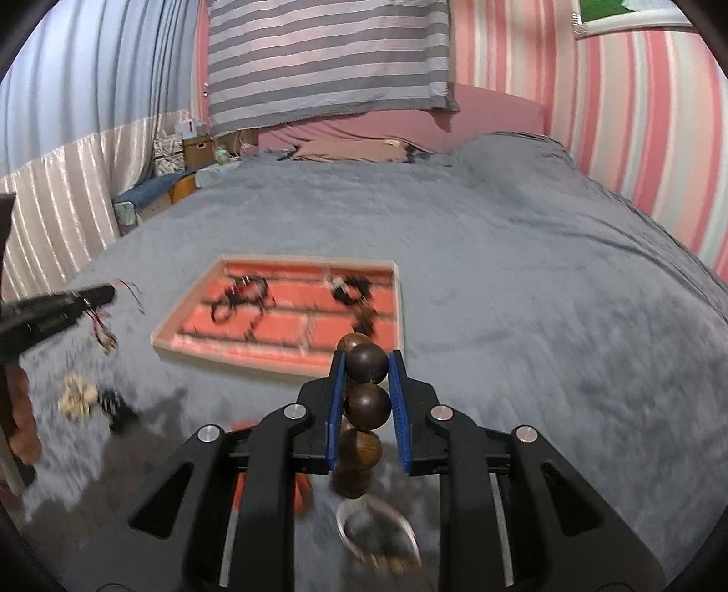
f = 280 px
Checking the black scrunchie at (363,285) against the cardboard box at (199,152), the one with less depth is the black scrunchie.
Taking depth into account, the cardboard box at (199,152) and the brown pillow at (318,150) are 112.8 cm apart.
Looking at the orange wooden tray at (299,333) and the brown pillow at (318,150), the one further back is the brown pillow.
